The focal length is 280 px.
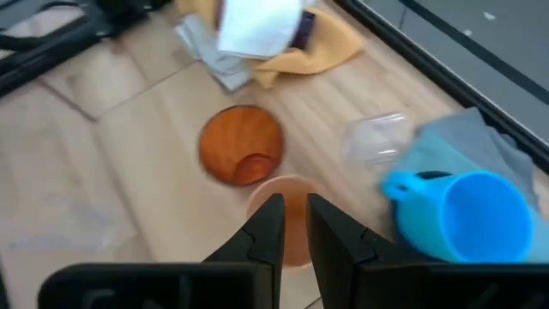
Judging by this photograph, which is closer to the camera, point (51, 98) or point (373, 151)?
point (373, 151)

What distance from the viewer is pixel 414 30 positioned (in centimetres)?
160.0

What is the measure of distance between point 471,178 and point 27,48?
733 millimetres

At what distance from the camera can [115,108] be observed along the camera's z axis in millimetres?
513

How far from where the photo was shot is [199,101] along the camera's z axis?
49.3 centimetres

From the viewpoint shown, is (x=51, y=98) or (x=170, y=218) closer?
(x=170, y=218)

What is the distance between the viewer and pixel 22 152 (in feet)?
1.630

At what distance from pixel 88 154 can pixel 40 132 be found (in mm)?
120

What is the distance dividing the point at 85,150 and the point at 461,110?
0.630 metres

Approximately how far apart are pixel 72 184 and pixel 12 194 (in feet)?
0.350

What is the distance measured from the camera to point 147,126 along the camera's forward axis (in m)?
0.485

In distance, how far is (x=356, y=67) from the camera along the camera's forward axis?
0.493 meters

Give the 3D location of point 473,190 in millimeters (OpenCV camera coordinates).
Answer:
(201, 34, 275)

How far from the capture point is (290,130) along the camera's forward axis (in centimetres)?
45.9

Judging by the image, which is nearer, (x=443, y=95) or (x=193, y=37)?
(x=443, y=95)

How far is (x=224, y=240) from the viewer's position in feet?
1.310

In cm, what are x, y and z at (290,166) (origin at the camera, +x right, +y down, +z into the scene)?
(2.9, 1.5, 43.5)

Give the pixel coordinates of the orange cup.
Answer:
[293, 218]
